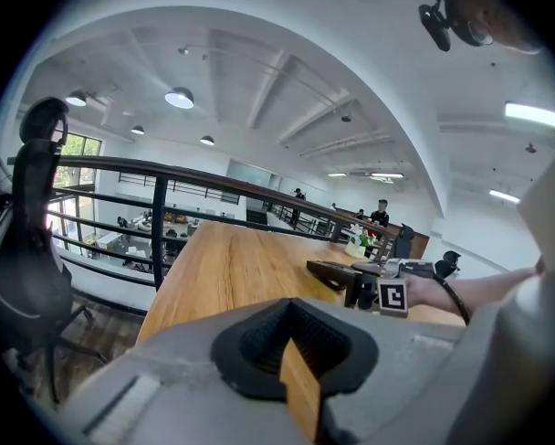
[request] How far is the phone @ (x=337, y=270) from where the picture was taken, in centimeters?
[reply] Close to 32.4 centimeters.
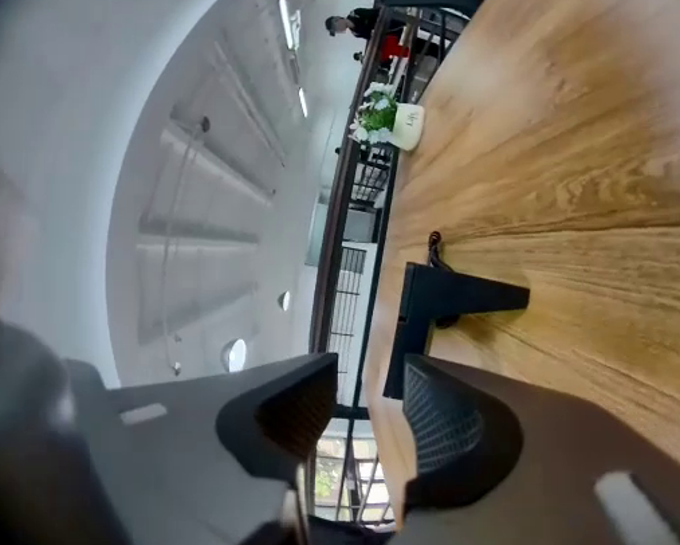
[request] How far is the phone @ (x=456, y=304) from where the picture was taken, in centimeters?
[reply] Close to 14.4 centimeters.
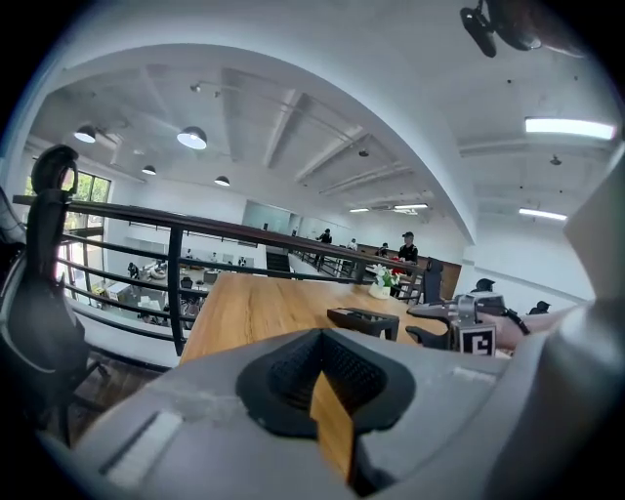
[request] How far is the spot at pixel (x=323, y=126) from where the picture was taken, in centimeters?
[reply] Close to 269.8 centimeters.
